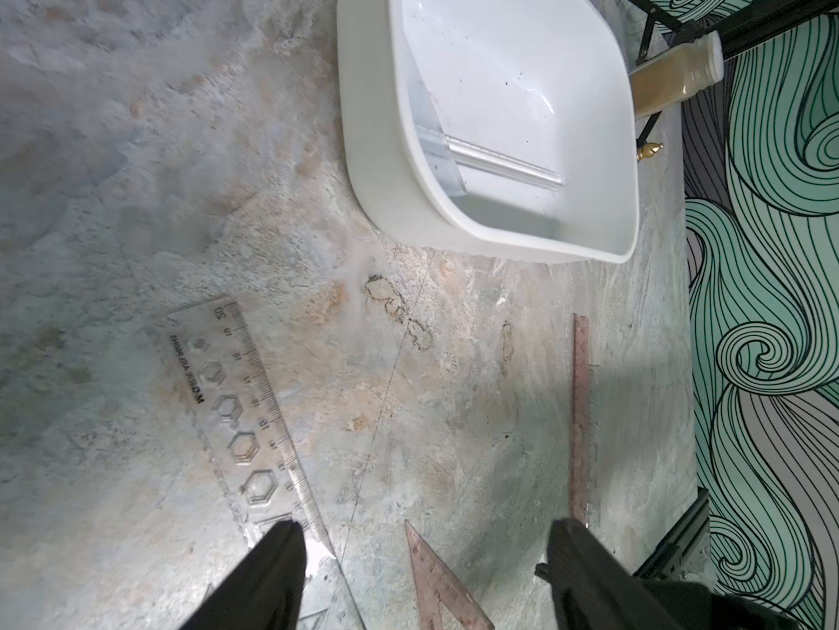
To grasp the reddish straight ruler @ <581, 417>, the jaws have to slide right.
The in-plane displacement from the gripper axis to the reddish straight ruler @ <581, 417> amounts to 15 centimetres right and 14 centimetres down.
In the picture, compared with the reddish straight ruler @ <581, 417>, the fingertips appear lower.
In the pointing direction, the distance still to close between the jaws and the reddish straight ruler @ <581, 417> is 22 centimetres.
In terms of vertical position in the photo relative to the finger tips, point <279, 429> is further up.
